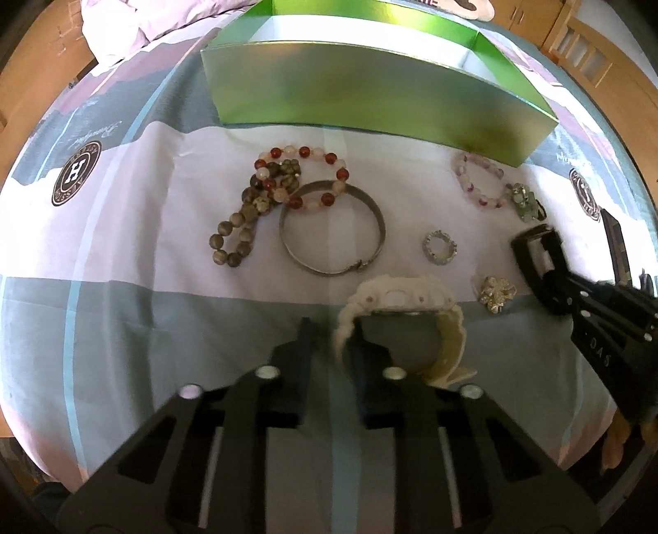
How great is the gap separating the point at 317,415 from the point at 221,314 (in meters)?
0.073

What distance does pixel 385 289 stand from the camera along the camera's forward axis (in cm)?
10.6

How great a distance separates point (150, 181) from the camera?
0.140 metres

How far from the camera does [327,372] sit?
0.392 ft

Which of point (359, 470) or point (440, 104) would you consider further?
point (440, 104)

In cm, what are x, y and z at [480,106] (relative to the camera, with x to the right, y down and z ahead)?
(11.0, -11.2, 13.3)

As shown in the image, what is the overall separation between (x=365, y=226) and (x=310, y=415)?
0.109 metres

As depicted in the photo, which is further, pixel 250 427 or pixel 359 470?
pixel 359 470

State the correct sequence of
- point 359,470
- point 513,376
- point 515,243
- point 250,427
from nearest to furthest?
1. point 250,427
2. point 359,470
3. point 513,376
4. point 515,243

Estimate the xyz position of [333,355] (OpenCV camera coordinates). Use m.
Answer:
(0.003, 0.048, 0.122)

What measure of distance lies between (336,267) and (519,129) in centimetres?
18.6

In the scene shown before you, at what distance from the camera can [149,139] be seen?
0.146 metres

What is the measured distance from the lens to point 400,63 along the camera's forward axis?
0.114 m

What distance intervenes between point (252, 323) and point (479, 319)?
13.3 cm

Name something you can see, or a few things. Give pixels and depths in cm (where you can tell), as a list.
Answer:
- silver bangle [332, 228]
- cream watch [397, 302]: 10.5 cm
- bedsheet [136, 247]: 12.6 cm
- green box [370, 103]: 14.9 cm

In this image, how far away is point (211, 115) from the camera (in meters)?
0.173

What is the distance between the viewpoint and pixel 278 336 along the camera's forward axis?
12.4 centimetres

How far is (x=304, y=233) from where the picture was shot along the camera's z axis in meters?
0.144
